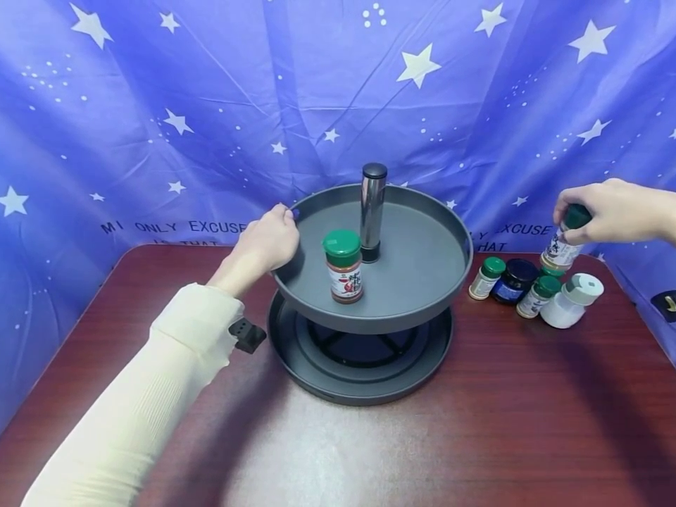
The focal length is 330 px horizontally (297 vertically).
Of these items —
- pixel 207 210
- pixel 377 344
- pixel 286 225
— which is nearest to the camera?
pixel 286 225

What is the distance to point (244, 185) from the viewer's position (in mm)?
574

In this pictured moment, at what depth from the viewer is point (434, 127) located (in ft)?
1.463

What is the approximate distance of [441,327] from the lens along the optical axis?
0.568m

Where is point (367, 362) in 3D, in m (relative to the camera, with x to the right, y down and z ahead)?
(0.046, 0.191, 0.519)

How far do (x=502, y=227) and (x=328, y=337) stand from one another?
409 millimetres

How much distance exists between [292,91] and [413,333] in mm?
436

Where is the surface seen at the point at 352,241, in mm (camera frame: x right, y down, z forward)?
(14, -13, 318)

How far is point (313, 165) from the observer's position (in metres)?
0.504

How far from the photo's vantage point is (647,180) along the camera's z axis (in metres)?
0.535

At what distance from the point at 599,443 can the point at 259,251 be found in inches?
21.29

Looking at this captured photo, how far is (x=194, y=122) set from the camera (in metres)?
0.484

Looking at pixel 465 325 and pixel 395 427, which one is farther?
pixel 465 325

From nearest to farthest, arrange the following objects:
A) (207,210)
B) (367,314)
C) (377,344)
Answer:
(367,314), (377,344), (207,210)

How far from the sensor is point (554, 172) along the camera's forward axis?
0.505 metres

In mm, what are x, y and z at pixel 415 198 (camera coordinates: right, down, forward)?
(111, -88, 467)

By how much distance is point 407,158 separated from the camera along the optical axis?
485 millimetres

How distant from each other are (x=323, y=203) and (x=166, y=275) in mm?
344

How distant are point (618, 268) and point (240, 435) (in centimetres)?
75.0

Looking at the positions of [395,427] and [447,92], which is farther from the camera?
[395,427]

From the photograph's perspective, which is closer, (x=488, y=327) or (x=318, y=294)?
(x=318, y=294)

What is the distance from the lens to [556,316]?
0.545m

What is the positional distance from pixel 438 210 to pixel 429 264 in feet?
0.307
